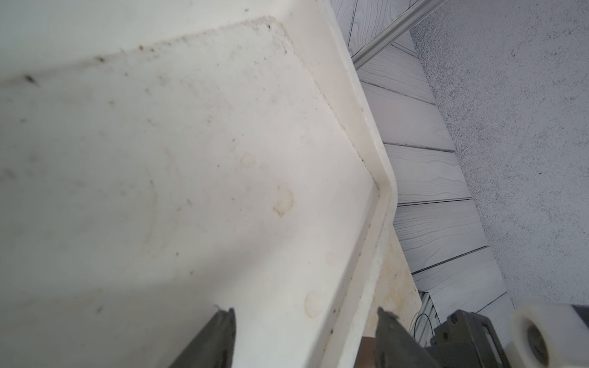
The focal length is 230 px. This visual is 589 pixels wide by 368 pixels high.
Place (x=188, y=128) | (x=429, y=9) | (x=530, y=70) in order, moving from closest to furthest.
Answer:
(x=188, y=128), (x=530, y=70), (x=429, y=9)

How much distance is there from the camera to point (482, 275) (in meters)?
0.631

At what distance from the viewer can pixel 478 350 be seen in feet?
0.515

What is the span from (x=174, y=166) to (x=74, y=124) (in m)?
0.033

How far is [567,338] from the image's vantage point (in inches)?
4.18

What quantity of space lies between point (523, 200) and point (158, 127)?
2.451 feet

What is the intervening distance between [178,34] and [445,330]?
10.39 inches

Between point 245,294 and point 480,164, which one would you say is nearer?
point 245,294

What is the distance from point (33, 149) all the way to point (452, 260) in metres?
0.840

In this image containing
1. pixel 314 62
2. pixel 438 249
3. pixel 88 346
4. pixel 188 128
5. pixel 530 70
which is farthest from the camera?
pixel 438 249

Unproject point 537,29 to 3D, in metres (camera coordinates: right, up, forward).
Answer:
(0.487, 0.293, 0.464)

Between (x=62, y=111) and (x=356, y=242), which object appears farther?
(x=356, y=242)

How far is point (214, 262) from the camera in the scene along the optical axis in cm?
10.2

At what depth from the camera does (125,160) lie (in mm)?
86

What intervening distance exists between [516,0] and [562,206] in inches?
16.58

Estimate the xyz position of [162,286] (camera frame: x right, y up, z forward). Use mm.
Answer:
(-51, -37, 88)

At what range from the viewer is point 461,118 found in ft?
1.910

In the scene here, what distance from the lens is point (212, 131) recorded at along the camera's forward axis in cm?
11.2

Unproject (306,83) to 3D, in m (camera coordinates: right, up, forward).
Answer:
(0.009, 0.069, 0.170)

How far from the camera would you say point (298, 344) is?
12.0 centimetres

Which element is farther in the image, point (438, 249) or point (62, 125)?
point (438, 249)

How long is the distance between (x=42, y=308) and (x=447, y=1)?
0.779 meters

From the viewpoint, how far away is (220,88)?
0.391 ft
